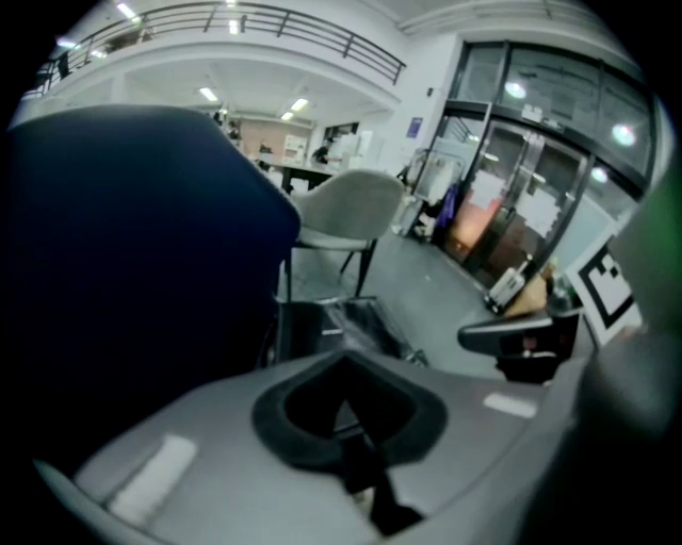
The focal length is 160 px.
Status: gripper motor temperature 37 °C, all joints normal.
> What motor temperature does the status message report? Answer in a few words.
37 °C
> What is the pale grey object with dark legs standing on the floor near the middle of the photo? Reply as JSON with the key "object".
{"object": "chair"}
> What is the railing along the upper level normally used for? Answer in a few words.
Stopping people from falling
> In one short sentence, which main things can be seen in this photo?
There are chairs, glass doors, a balcony railing, ceiling lights and a black-and-white marker.
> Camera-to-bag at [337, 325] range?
0.28 m
